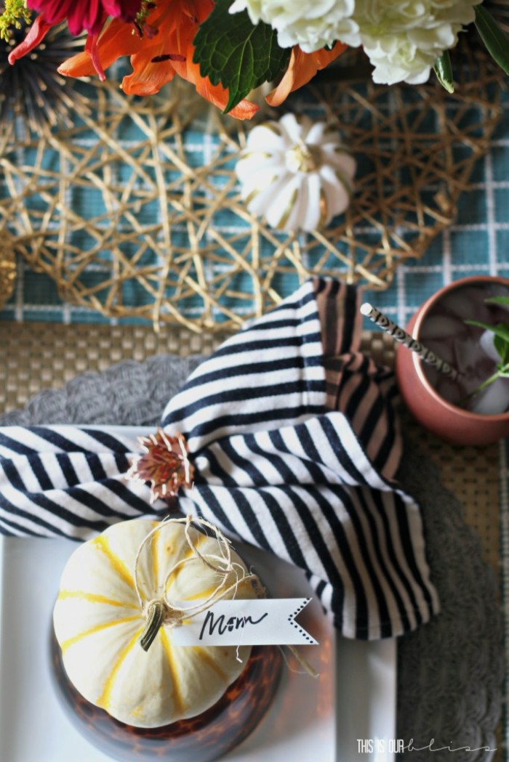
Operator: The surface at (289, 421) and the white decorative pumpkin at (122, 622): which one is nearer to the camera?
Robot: the white decorative pumpkin at (122, 622)
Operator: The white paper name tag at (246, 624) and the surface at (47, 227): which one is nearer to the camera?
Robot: the white paper name tag at (246, 624)
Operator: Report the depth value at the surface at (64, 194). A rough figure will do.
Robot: 0.74 metres
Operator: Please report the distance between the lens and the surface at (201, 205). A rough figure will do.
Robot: 0.74 metres
